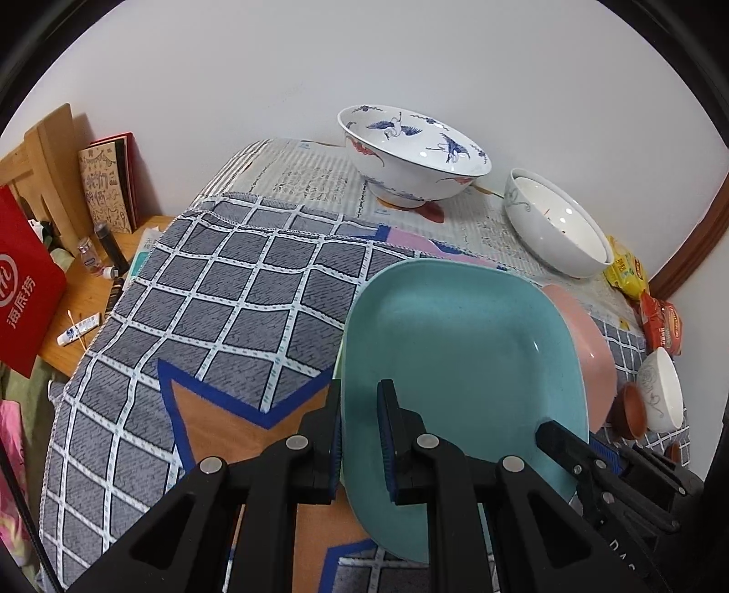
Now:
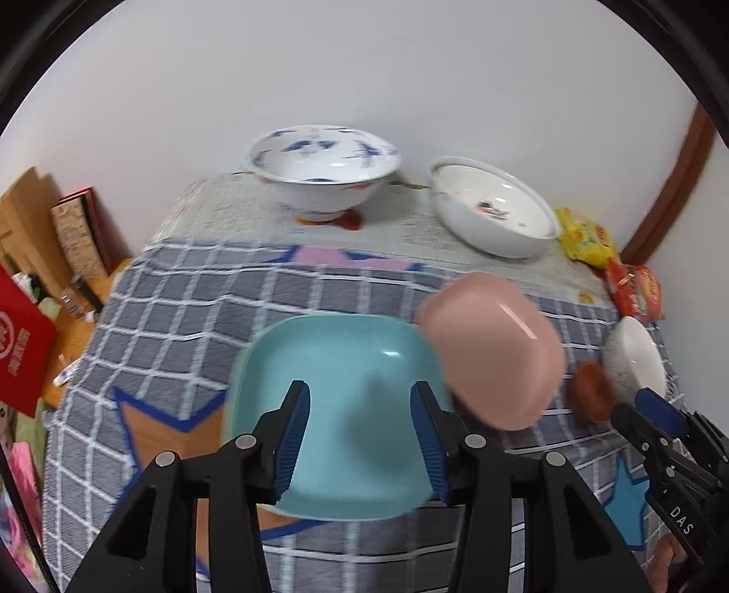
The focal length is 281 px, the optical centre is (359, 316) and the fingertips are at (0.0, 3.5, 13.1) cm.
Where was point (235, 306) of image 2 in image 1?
[328, 280]
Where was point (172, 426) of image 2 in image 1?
[245, 418]
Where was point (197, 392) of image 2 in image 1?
[282, 377]
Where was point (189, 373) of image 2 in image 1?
[271, 352]
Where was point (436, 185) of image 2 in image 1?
[519, 194]
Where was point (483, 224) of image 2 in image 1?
[560, 240]
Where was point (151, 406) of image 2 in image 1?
[218, 390]
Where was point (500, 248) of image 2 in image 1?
[567, 265]
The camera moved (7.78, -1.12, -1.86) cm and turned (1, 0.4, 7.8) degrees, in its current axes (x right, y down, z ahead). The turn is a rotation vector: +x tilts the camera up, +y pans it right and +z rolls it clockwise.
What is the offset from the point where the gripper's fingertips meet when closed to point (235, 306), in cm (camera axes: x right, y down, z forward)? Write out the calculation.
Match in image 1: (328, 280)
Lens distortion: too large to triangulate
Depth ≈ 22.3 cm
Right of the camera ≈ -10.6 cm
Down from the camera ≈ -0.9 cm
Offset = (right, down, depth) - fingertips = (-10.6, -0.9, 22.3) - (0.0, 3.5, 13.1) = (-10.6, -4.4, 9.2) cm
Between the fingers? no
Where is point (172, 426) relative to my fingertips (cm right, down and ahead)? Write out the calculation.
Match in image 1: (245, 418)
Lens distortion: too large to triangulate
Depth ≈ 15.5 cm
Right of the camera ≈ -13.3 cm
Down from the camera ≈ 7.7 cm
Offset = (right, down, depth) - fingertips = (-13.3, 7.7, 15.5) - (0.0, 3.5, 13.1) = (-13.3, 4.2, 2.4) cm
Between the fingers? no
